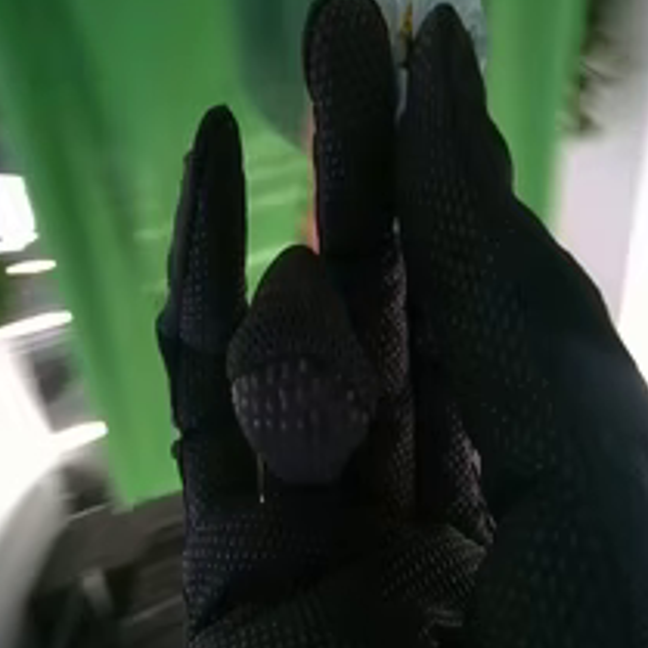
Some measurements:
> farther from camera: the surface at <119, 187> than the surface at <10, 398>? (Y/N)
N.
> From the camera's viewpoint, is the surface at <66, 113> closer in than the surface at <637, 261>? (Y/N)
Y.
> What's the straight distance from the surface at <119, 187> over to the surface at <125, 125>?
9.0 cm.
> Tell me the distance from the camera to the surface at <97, 212>.
89.6 cm.
> Depth estimate for the surface at <137, 280>, please.
97.1 cm.
> What's the distance to the surface at <125, 125> from the camera position?
87.6 cm.
